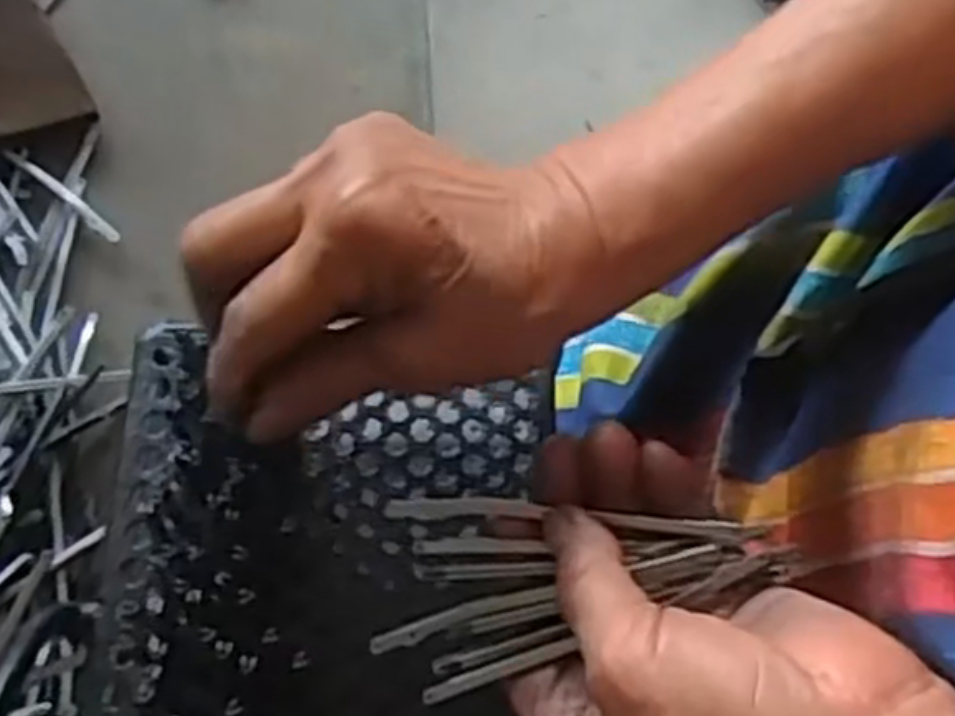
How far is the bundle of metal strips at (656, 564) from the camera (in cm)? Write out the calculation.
Opposite edges: (413, 567), (814, 567)
Real span ≈ 11.7 cm
Apparent span = 814 - 413 = 401 px
Focal length ≈ 1140 px
Depth = focal length · real span / apparent span = 1140 · 11.7 / 401 = 33.3 cm
